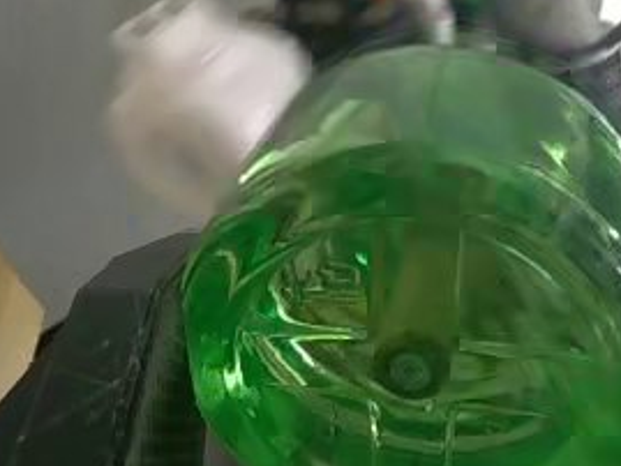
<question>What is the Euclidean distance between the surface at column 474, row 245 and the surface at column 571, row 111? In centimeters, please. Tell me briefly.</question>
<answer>Around 2.8 cm, point to point.</answer>
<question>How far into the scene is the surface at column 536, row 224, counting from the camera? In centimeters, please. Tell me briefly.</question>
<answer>7.3 cm or so.</answer>
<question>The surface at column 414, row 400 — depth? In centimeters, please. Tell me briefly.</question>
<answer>8.2 cm, roughly.</answer>
